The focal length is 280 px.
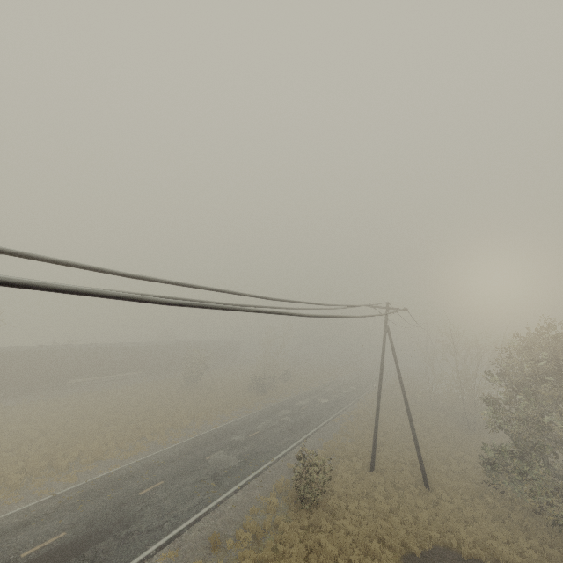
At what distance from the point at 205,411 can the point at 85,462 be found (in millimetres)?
12283

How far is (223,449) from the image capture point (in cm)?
2142

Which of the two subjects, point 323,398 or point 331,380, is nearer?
point 323,398

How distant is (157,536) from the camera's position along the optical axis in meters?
12.9

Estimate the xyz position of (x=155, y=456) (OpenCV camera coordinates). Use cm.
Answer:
(-896, 1240, 1998)

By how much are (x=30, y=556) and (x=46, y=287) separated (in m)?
16.3

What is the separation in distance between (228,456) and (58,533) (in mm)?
10104

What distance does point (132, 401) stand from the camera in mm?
31719

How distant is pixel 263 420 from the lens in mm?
28500

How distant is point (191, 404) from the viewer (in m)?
32.5

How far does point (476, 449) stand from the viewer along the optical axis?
25688mm

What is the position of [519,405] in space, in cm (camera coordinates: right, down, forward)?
(1399, 732, 1655)

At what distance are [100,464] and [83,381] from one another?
2233 centimetres

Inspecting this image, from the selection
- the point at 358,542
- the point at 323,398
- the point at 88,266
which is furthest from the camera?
the point at 323,398

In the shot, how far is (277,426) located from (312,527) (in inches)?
505

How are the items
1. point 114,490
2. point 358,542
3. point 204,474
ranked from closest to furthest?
point 358,542 → point 114,490 → point 204,474

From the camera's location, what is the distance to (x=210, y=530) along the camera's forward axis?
13672mm

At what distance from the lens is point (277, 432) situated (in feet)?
84.1

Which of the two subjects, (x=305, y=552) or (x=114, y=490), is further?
(x=114, y=490)

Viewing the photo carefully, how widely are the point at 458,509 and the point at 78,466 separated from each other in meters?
23.9

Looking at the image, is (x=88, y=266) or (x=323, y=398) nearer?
(x=88, y=266)

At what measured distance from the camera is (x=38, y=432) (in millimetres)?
22297
